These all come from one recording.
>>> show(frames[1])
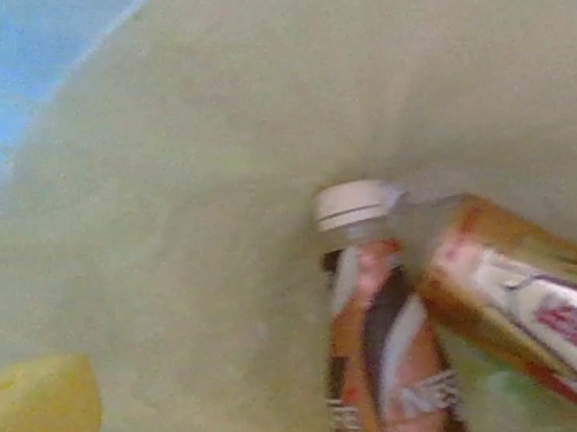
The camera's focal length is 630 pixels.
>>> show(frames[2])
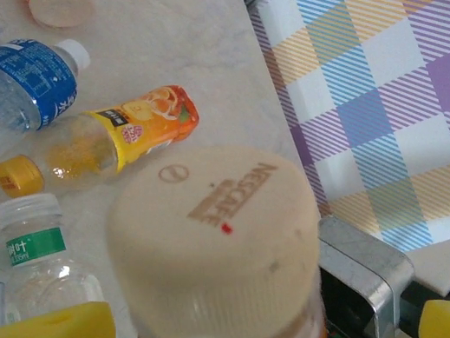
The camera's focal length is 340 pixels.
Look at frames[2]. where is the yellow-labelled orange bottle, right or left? left
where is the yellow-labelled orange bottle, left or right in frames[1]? right
